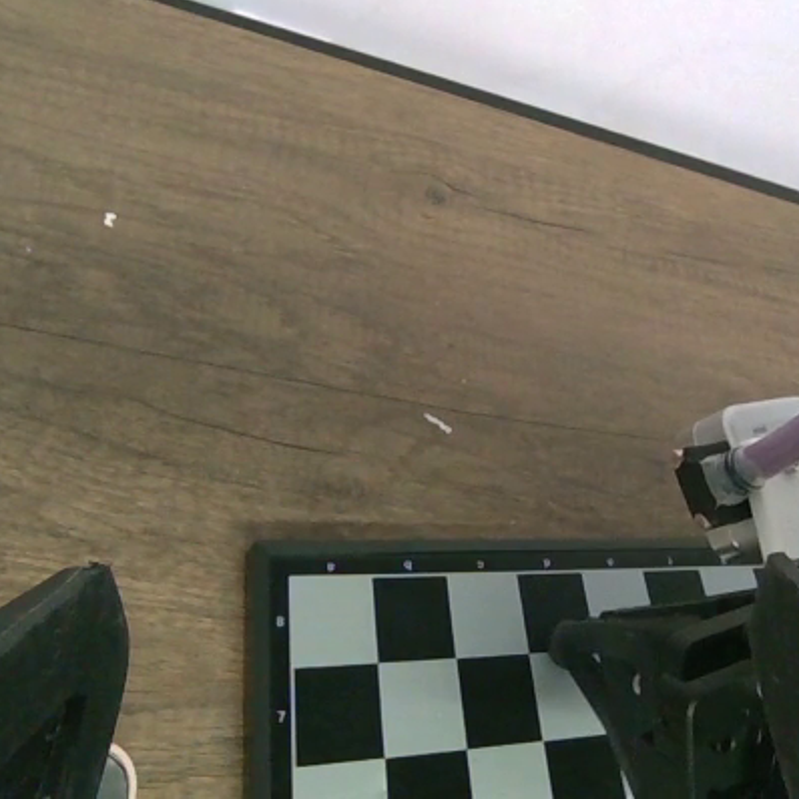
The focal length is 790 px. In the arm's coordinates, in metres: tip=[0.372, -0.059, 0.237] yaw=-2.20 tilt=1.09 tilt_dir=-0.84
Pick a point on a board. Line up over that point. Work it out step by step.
Board: pixel (408, 679)
Spot straight below the gripper: (210, 780)
Error right in the image ≈ 0.065 m
Error up in the image ≈ 0.034 m
Image right, in the arm's axes = (cos(yaw), sin(yaw)) = (cos(-2.20), sin(-2.20)) = (-0.589, -0.808)
Image up, in the arm's axes = (-sin(yaw), cos(yaw)) = (0.808, -0.589)
Move = error right * image right + error up * image up = 0.065 * (-0.589, -0.808) + 0.034 * (0.808, -0.589) = (-0.011, -0.073) m
Target = tip + move = (0.372, -0.059) + (-0.011, -0.073) = (0.361, -0.132) m
Distance to move = sqrt((-0.011)^2 + (-0.073)^2) = 0.074 m
Lined up before the move (within 0.02 m)? 0.074 >= 0.02, so no
